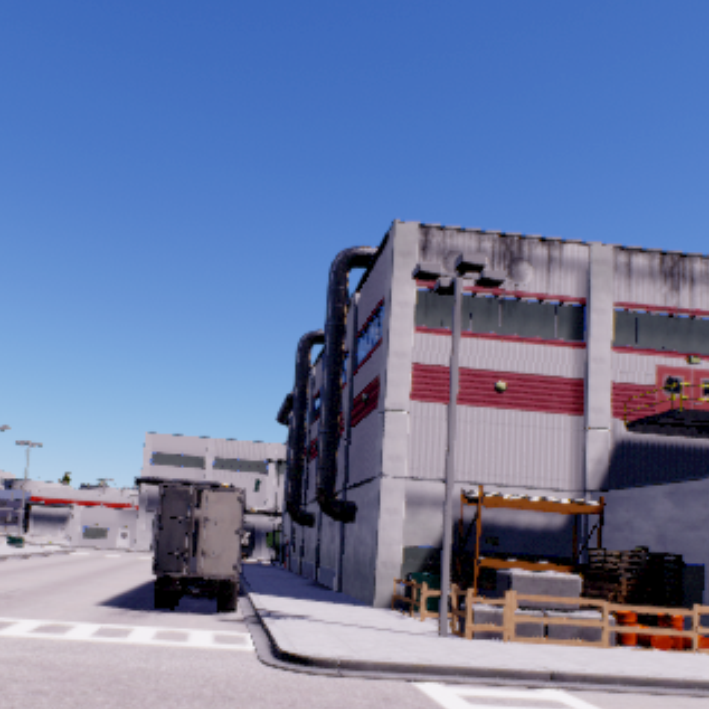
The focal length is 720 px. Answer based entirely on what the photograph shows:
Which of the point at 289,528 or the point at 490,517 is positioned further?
the point at 289,528

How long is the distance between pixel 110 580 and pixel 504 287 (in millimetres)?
22337

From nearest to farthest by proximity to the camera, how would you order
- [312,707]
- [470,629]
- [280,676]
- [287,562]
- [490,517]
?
[312,707] → [280,676] → [470,629] → [490,517] → [287,562]

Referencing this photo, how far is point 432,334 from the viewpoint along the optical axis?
94.3 feet

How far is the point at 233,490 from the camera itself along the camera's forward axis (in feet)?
71.8

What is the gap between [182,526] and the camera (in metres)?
20.9

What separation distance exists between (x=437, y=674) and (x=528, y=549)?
1486cm

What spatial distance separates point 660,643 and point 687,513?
4.75 m

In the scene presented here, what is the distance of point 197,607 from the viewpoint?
23.2 meters

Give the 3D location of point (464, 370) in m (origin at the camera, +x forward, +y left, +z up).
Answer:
(28.63, -4.16, -0.83)

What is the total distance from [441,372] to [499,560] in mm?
7546

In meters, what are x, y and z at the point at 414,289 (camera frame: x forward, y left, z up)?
(28.86, -2.22, 2.28)

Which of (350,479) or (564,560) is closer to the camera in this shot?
(564,560)

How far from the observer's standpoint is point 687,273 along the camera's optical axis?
3148 cm

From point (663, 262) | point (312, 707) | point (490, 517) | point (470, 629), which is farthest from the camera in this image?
point (663, 262)

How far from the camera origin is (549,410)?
2887 cm

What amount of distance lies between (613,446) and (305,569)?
24711 millimetres

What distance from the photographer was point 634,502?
25.1 meters

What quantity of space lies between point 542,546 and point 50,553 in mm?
44806

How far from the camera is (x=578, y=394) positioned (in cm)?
2926

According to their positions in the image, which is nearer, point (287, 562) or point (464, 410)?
point (464, 410)

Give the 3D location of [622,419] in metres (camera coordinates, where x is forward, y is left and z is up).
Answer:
(29.35, -10.46, -2.81)

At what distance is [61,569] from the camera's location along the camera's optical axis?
38270mm
